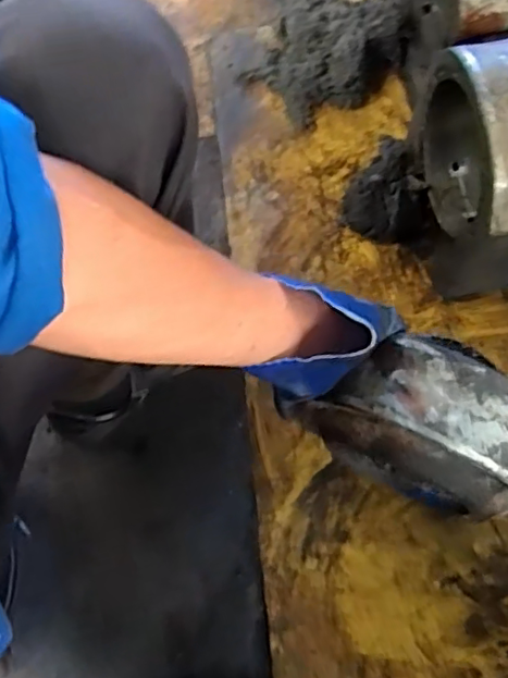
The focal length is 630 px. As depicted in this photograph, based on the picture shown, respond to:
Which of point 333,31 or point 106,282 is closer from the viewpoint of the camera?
point 106,282

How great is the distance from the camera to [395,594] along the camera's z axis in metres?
0.71

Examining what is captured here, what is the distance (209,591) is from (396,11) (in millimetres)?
772

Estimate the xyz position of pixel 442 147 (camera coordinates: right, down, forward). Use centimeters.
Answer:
(23.0, -23.4, 76.5)

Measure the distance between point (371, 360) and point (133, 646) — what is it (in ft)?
1.42

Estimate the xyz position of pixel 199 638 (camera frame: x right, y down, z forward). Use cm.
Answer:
(-6.1, 33.7, 70.5)

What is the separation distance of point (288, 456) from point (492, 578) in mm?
266

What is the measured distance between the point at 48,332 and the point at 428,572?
0.56 metres

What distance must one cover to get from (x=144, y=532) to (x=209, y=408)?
6.47 inches

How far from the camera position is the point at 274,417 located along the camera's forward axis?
75.9 cm

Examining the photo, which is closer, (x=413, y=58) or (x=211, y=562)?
(x=211, y=562)

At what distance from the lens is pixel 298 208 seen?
85.7 centimetres

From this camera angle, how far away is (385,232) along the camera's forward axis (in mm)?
817

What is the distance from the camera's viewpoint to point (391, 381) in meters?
0.53

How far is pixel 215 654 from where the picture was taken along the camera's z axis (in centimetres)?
69.9

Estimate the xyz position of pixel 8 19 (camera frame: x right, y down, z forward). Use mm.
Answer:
(-128, -166, 330)

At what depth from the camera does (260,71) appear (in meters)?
0.92

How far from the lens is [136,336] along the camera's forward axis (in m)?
0.36

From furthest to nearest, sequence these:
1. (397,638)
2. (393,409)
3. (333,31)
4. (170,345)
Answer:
(333,31)
(397,638)
(393,409)
(170,345)

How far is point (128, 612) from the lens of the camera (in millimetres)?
715

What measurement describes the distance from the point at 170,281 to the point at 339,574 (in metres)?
0.49

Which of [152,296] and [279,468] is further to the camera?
[279,468]

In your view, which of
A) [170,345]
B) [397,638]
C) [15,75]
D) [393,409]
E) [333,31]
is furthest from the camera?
[333,31]
